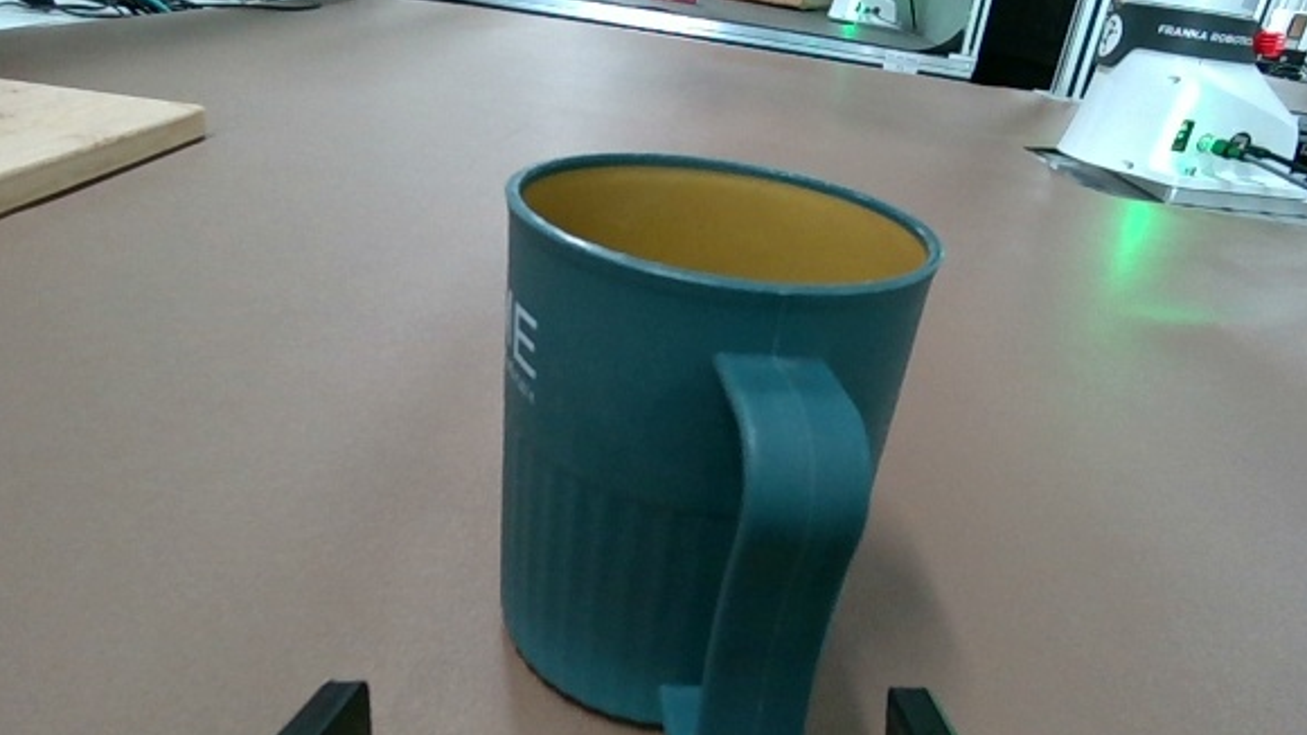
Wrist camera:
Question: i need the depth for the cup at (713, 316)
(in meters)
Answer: 0.13 m

